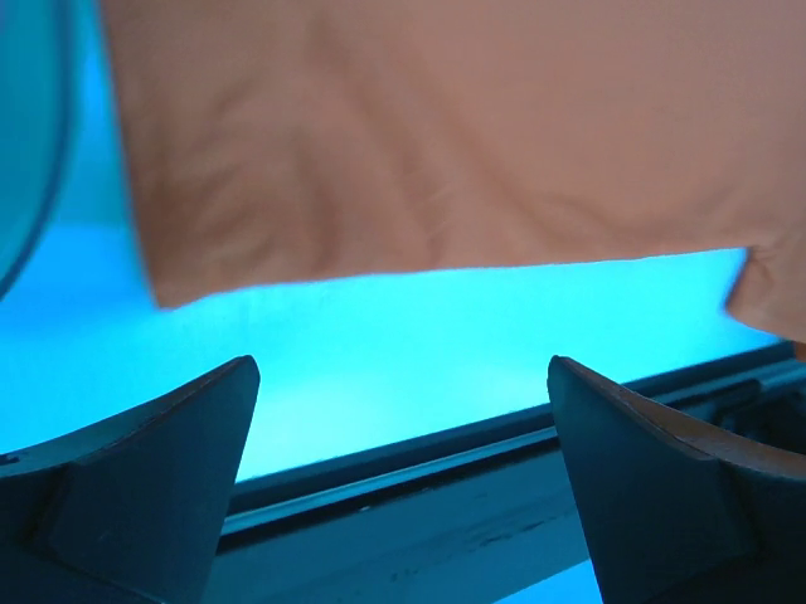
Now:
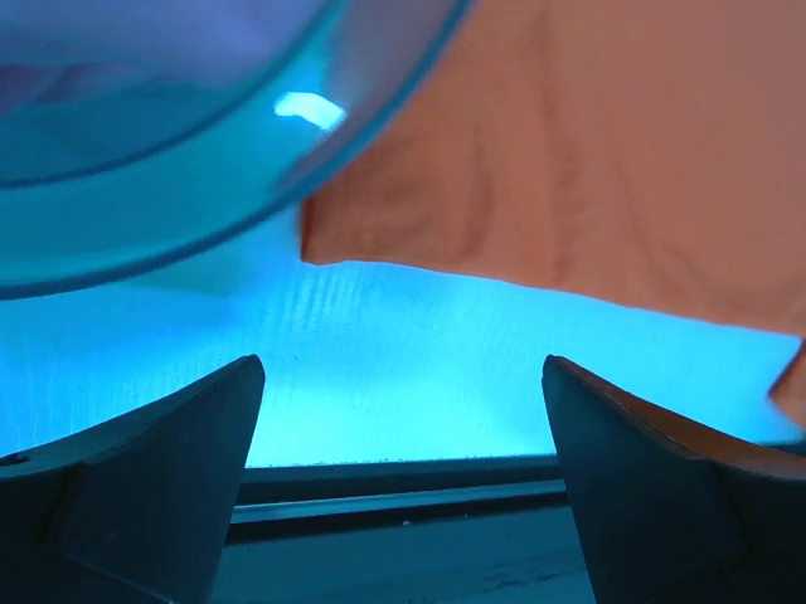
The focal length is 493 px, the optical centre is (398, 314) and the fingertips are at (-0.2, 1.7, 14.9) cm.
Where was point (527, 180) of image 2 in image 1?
[366, 178]
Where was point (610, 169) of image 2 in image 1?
[455, 145]
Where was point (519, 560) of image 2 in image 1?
[496, 517]
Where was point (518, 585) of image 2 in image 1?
[502, 539]
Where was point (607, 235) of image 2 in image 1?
[475, 207]
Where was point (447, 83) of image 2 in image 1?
[250, 111]
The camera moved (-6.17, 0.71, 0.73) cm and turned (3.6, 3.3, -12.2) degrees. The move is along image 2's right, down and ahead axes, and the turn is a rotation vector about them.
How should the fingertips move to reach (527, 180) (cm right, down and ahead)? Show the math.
Same point in image 1: (366, 178)
Lens distortion: small
Without the rotation = (366, 178) rotated by (-3.6, -3.3, 12.2) degrees = (364, 204)
Disparity in x = 364 - 527 = -163 px
Pixels from centre = 364 - 398 = -34 px
Depth = (focal length * move right - pixels from centre * move ahead) / disparity = (493 * (-6.17) - (-34) * 0.73) / (-163) = (-3041.81 - (-24.82)) / (-163) = -3016.99 / (-163) = 18.5 cm
Right of the camera = (x - centre x) * depth / focal length = (527 - 398) * 18.5 / 493 = 4.8 cm
Down from the camera = (y - centre y) * depth / focal length = (180 - 314) * 18.5 / 493 = -5.0 cm
From the fingertips = (right, down, depth) - fingertips = (4.8, -5.0, 18.5) - (-0.2, 1.7, 14.9) = (5.0, -6.7, 3.6) cm
If I closed now, would that point be between the fingertips? no
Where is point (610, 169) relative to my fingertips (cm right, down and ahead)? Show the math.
Same point in image 1: (455, 145)
Lens distortion: small
Without the rotation = (455, 145) rotated by (-3.6, -3.3, 12.2) degrees = (456, 192)
Disparity in x = 456 - 610 = -154 px
Pixels from centre = 456 - 398 = 58 px
Depth = (focal length * move right - pixels from centre * move ahead) / disparity = (493 * (-6.17) - 58 * 0.73) / (-154) = (-3041.81 - 42.34) / (-154) = -3084.15 / (-154) = 20.0 cm
Right of the camera ~ 8.7 cm
Down from the camera ~ -6.0 cm
From the fingertips = (right, down, depth) - fingertips = (8.7, -6.0, 20.0) - (-0.2, 1.7, 14.9) = (8.9, -7.7, 5.1) cm
If I closed now, would that point be between the fingertips? no
